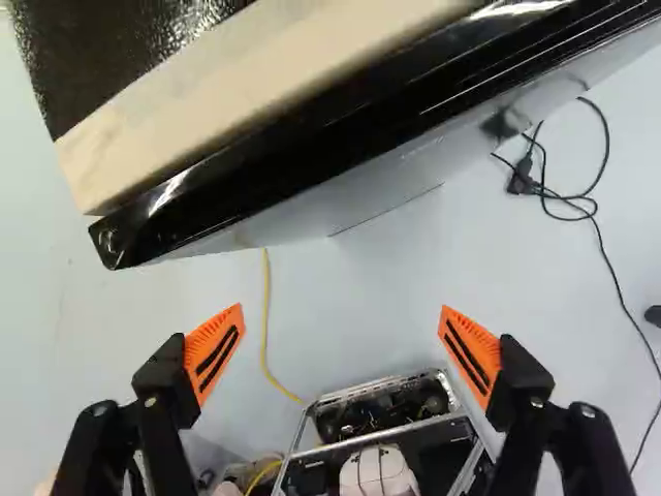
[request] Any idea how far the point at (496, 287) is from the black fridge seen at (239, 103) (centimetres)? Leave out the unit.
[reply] 100.9
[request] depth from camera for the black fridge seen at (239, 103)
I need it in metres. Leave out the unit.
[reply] 0.133
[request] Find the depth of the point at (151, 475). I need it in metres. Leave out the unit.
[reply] 0.080
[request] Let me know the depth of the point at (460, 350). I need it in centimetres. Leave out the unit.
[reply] 15.0
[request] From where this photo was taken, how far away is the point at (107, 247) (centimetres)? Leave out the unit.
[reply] 15.3
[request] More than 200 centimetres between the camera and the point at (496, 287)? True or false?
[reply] False.
